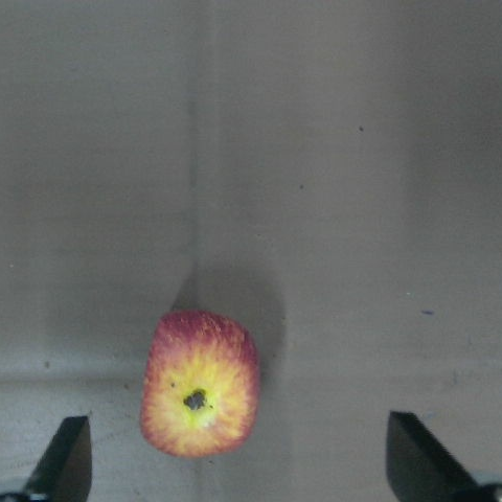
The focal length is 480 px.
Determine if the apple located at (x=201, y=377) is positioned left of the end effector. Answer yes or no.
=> yes
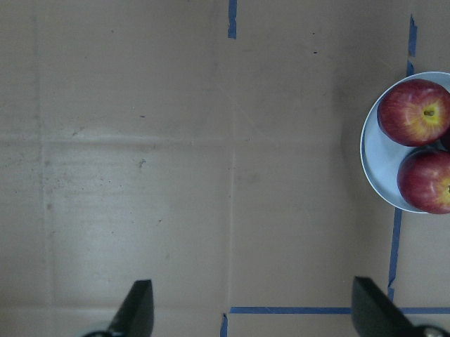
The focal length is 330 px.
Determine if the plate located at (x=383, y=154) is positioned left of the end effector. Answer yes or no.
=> no
